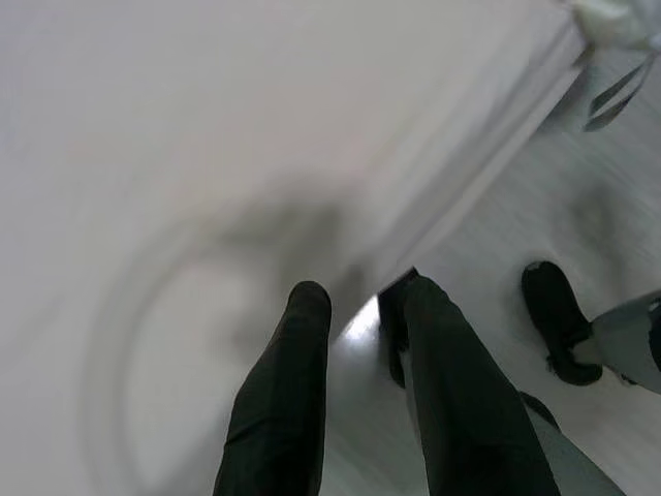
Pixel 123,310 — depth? 20.4 centimeters.
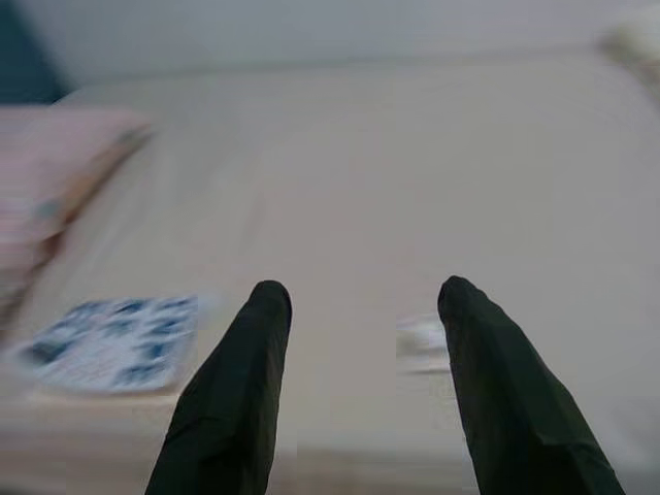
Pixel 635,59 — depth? 79.8 centimeters.
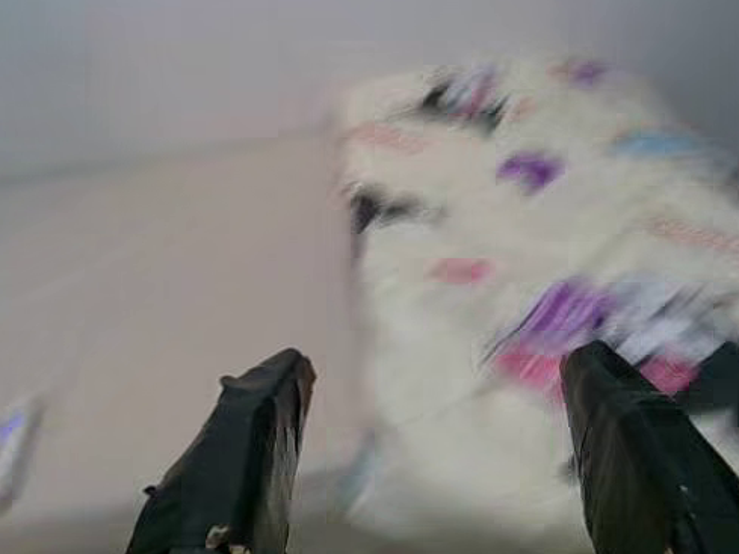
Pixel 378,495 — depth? 44.1 centimeters.
